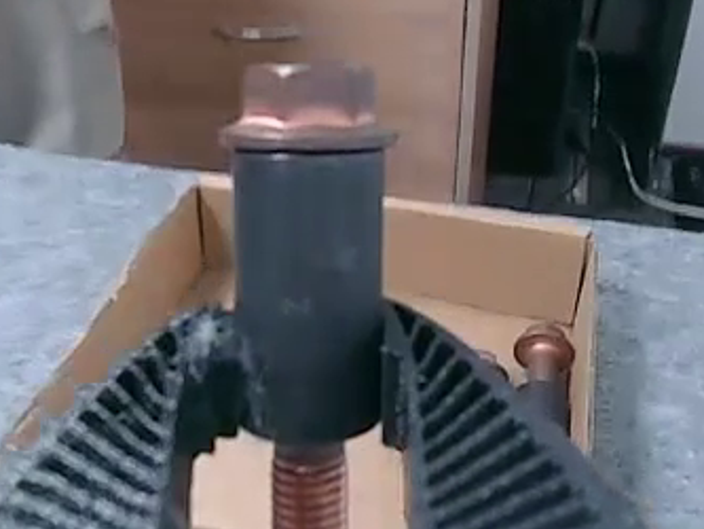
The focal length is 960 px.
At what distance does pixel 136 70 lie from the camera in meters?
1.211

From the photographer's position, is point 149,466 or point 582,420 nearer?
point 149,466

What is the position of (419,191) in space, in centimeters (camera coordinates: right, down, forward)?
(8.7, -9.4, 121.9)

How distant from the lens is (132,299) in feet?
1.084

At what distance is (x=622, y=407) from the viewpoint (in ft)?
1.082

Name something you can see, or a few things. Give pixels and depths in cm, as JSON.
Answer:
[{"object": "upright bolt-in-sleeve", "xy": [309, 261], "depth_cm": 12.0}]

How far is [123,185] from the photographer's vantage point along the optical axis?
443 millimetres

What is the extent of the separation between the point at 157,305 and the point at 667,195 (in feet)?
4.393

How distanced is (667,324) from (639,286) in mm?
23

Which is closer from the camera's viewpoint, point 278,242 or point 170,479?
point 170,479

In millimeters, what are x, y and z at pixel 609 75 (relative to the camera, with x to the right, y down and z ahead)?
(440, -323, 1608)

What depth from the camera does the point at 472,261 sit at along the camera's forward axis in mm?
360

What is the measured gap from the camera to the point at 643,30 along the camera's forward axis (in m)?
1.554

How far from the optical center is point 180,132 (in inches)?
49.40

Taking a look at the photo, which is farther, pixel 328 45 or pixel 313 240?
pixel 328 45

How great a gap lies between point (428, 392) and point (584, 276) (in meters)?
0.246

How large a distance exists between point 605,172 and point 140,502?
1.590 m

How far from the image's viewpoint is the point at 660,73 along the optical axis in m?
1.563
